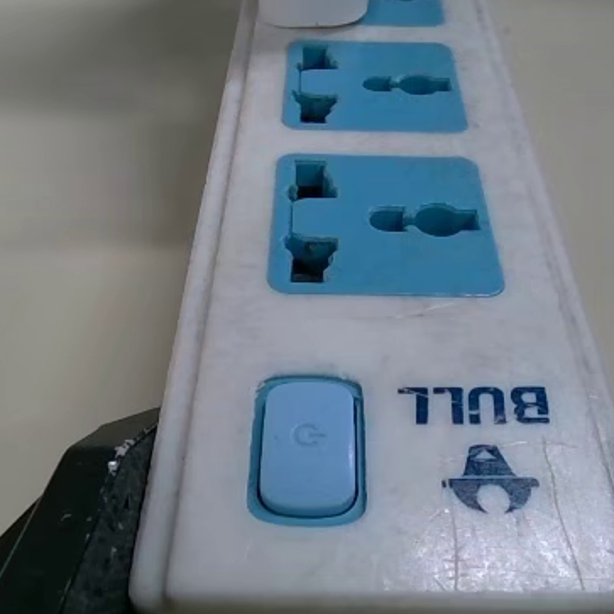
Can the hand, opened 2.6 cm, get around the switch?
Yep
